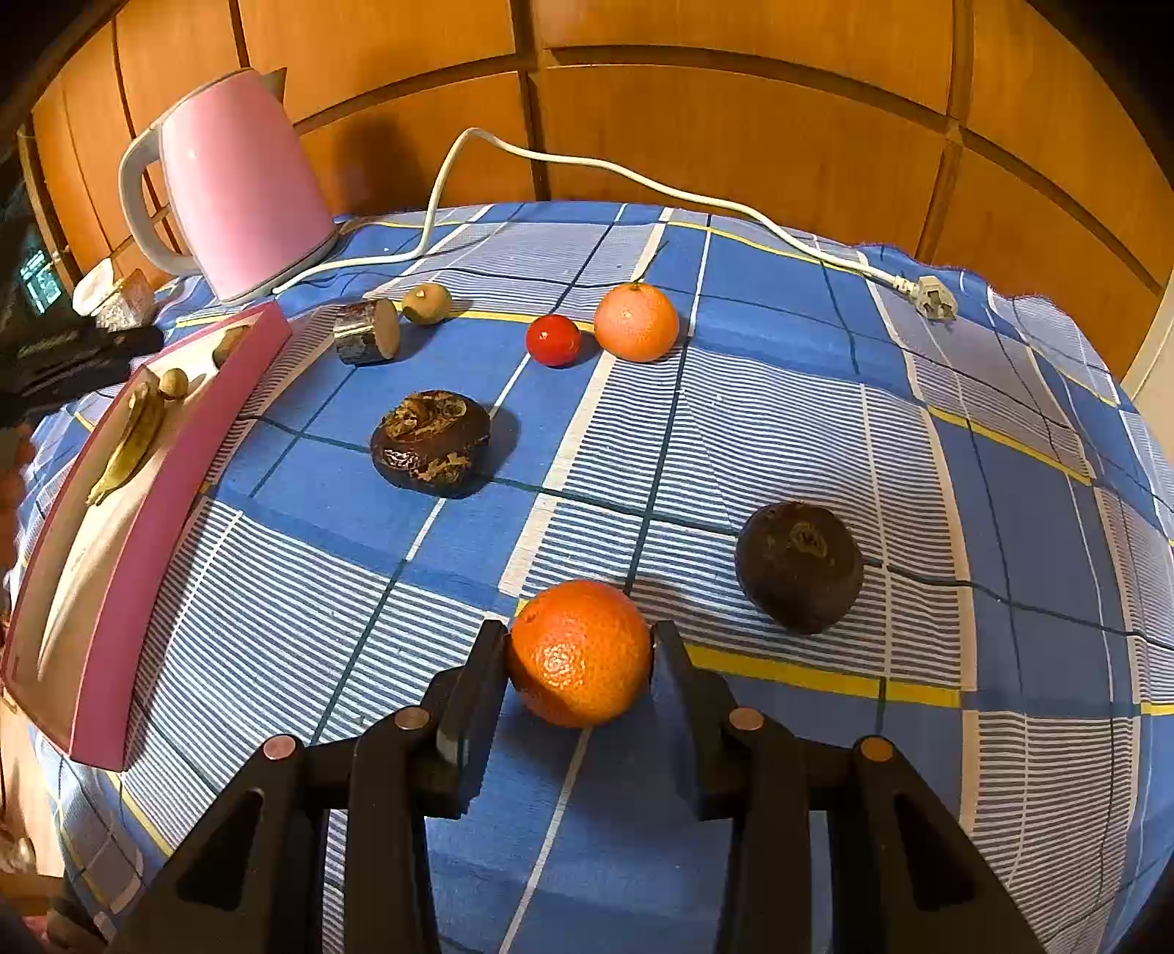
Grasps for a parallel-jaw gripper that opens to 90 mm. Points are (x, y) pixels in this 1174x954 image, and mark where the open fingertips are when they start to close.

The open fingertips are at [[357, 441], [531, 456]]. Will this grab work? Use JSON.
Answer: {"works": true}

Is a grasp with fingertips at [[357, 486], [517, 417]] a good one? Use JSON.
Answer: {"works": true}

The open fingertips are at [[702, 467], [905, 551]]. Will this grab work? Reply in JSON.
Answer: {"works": false, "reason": "slips"}

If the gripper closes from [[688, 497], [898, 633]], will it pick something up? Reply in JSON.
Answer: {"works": true}

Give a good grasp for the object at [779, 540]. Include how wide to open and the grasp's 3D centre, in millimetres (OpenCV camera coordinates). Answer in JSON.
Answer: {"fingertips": [[713, 515], [864, 637]], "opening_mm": 68, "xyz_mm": [70, 21, 136]}

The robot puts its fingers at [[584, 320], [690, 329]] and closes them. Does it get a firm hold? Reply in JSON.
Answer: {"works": true}

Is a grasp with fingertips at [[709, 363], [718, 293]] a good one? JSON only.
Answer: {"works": false, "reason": "misses"}

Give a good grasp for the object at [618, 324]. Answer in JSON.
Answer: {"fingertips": [[575, 321], [699, 331]]}

